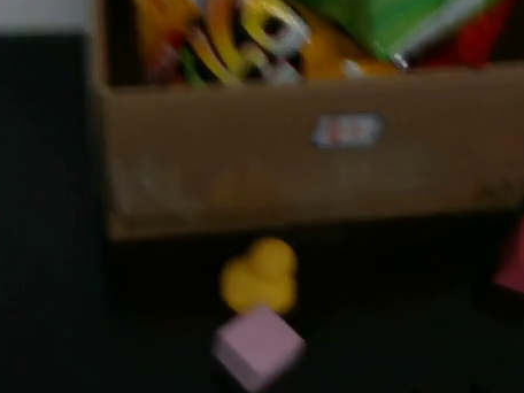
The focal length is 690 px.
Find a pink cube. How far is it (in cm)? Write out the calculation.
Location: (256, 346)
Edge pixels: (229, 371), (284, 321)
Size in pixels = sqrt((284 - 229)**2 + (371 - 321)**2) = 74 px
Real size ~ 4.7 cm
Depth = focal length * real size / size in pixels = 690 * 4.7 / 74 = 43.8 cm
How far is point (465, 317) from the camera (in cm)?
47.3
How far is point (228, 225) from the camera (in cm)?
49.7
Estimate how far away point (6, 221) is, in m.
0.501
